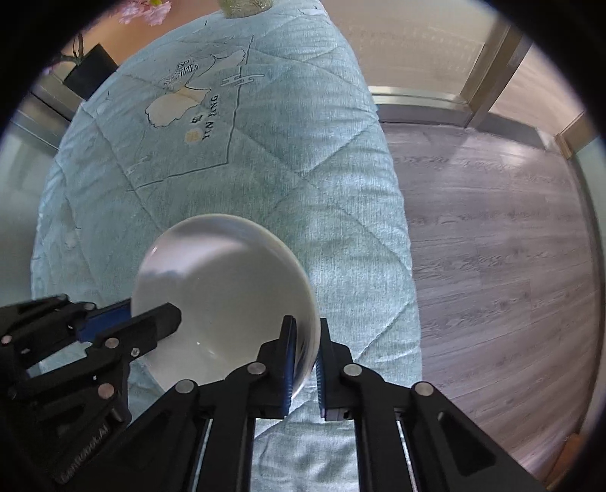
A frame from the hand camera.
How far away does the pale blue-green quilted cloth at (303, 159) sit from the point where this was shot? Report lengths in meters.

It's roughly 0.17 meters from the lens.

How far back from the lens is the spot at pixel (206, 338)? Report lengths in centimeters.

The depth is 13 centimeters.

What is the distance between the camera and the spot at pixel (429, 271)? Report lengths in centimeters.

The camera is 62 centimeters from the spot at pixel (429, 271).

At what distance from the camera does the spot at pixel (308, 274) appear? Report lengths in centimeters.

The depth is 16 centimeters.

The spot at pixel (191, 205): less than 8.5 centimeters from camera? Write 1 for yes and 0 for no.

0

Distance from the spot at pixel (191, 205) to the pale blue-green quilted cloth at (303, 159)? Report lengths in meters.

My estimate is 0.10 meters.

